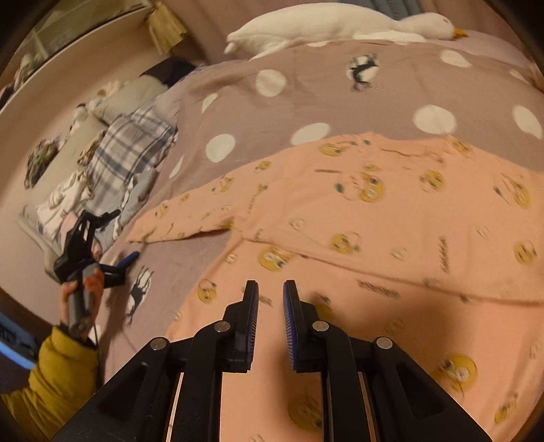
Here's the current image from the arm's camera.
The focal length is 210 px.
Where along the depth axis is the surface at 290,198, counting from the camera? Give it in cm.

22.9

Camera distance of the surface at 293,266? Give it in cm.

17.9

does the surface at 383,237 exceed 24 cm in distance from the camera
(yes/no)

no

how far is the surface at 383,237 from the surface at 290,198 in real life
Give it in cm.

11.2

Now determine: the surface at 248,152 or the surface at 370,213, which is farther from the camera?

surface at 248,152

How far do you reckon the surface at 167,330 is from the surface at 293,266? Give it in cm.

15.5

